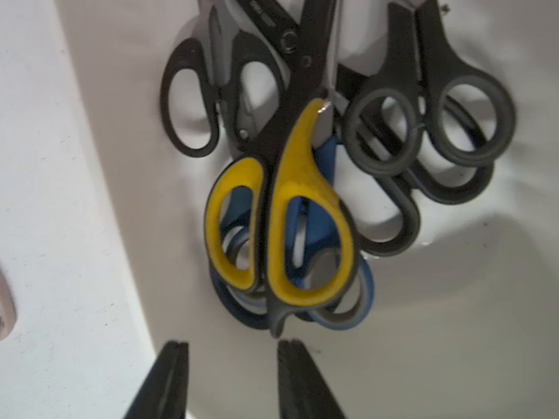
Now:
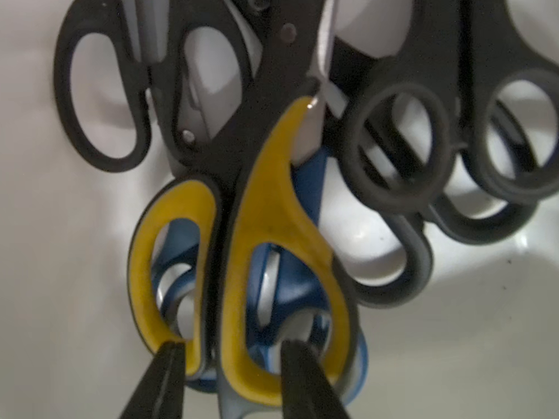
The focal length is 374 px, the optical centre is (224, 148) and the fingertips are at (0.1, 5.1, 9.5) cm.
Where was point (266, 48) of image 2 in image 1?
[293, 72]
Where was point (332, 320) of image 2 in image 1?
[344, 246]
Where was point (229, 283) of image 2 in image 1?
[272, 225]
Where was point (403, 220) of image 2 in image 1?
[394, 185]
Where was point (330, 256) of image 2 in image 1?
[338, 201]
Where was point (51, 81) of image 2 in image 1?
[158, 100]
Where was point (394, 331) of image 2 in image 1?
[403, 282]
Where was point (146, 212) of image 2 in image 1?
[216, 182]
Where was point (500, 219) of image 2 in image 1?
[469, 185]
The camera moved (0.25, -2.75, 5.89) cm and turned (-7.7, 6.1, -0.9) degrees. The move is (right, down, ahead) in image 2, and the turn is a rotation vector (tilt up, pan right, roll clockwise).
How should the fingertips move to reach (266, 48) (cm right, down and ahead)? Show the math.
Match in image 1: (293, 72)
Lens distortion: small, but non-square pixels can throw off triangulation
Depth ~ 10.3 cm
Right of the camera ~ 1.2 cm
Down from the camera ~ -2.6 cm
Offset = (right, down, depth) - fingertips = (1.2, -2.6, 10.3) - (0.1, 5.1, 9.5) = (1.1, -7.7, 0.8) cm
Between the fingers? no
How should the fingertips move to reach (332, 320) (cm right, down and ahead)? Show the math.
Match in image 1: (344, 246)
Lens distortion: small
Without the rotation = (344, 246) rotated by (7.7, -6.1, 0.9) degrees = (298, 193)
Parallax in y = 193 - 320 = -127 px
Pixels from centre = 193 - 148 = 45 px
Depth = (focal length * move down - pixels from centre * move ahead) / parallax = (374 * (-2.75) - 45 * 5.89) / (-127) = (-1028.5 - 265.05) / (-127) = -1293.55 / (-127) = 10.2 cm
Right of the camera ~ 3.0 cm
Down from the camera ~ 4.4 cm
Offset = (right, down, depth) - fingertips = (3.0, 4.4, 10.2) - (0.1, 5.1, 9.5) = (2.9, -0.7, 0.7) cm
Between the fingers? maybe
